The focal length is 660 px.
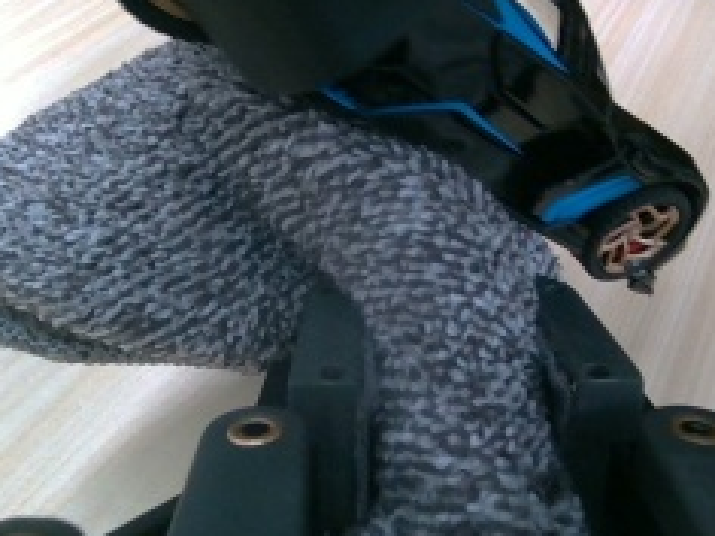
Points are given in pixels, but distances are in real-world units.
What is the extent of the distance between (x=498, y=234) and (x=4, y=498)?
156 mm

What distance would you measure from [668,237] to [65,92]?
9.18 inches

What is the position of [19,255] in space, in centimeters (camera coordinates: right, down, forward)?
(-4.7, -0.2, 9.2)

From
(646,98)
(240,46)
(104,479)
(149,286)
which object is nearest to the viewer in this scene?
(240,46)

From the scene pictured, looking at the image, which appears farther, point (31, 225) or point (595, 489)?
point (31, 225)

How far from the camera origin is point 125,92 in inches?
3.89

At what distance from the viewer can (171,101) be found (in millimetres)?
96

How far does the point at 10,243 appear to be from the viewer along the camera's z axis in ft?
0.30

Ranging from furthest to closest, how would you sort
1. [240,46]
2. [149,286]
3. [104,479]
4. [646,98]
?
[646,98] → [104,479] → [149,286] → [240,46]

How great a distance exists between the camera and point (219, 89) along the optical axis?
0.09 m

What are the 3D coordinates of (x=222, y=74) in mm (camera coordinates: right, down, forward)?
(-19, -28, 95)

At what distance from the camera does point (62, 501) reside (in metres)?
0.18

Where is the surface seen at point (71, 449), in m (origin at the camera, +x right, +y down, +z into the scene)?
(-0.080, 0.051, 0.184)

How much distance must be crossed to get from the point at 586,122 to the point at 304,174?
46mm

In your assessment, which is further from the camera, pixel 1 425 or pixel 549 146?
pixel 1 425

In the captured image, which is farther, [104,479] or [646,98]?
[646,98]

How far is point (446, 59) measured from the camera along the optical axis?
0.300 feet

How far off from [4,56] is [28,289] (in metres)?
0.22

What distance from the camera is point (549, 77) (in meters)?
0.10

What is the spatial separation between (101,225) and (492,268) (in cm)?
5.4

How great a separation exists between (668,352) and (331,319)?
0.607 ft

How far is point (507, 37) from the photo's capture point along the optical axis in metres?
0.09

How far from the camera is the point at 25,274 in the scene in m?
0.09
